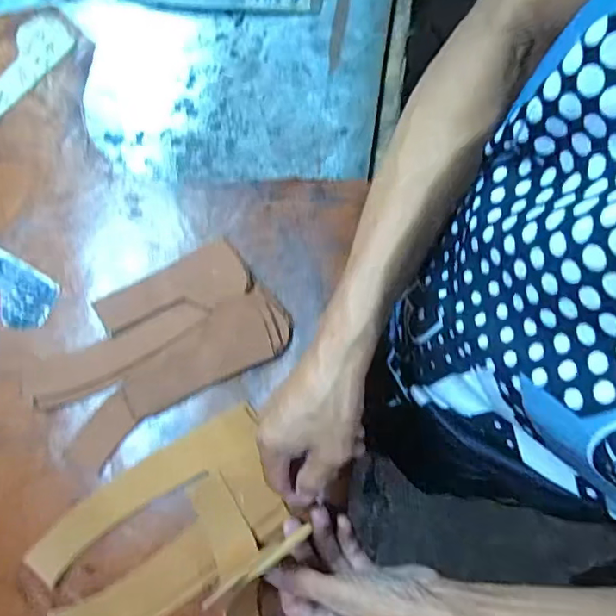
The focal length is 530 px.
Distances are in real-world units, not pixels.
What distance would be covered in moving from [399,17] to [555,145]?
0.332 meters

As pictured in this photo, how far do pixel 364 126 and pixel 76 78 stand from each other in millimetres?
286

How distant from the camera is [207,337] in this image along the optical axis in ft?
1.512

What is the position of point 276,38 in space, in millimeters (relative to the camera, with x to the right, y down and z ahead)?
(-31, -263, 527)

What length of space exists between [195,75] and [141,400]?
318 millimetres

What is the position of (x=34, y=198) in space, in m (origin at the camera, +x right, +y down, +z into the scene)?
(-0.257, -0.102, 0.487)

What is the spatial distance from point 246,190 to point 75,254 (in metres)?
0.169

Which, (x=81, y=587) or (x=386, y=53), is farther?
(x=386, y=53)

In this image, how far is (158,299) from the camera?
1.523ft

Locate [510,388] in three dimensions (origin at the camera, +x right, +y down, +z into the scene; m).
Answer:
(0.114, 0.046, 0.304)

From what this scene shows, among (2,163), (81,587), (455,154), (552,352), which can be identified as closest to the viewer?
(552,352)

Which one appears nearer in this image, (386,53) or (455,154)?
(455,154)

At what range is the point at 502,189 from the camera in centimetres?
32.2

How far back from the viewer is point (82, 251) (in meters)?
0.480

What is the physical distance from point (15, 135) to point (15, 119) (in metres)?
0.019

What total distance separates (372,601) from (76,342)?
1.036 feet

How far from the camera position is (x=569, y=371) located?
0.269m

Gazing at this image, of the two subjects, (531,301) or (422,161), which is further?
(422,161)

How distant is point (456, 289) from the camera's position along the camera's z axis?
1.144ft

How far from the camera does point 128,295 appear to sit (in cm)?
46.4

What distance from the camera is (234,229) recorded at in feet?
1.605

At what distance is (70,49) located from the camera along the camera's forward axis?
20.48 inches

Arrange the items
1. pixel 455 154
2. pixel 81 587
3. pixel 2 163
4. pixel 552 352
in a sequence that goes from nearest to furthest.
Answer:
pixel 552 352 < pixel 455 154 < pixel 81 587 < pixel 2 163
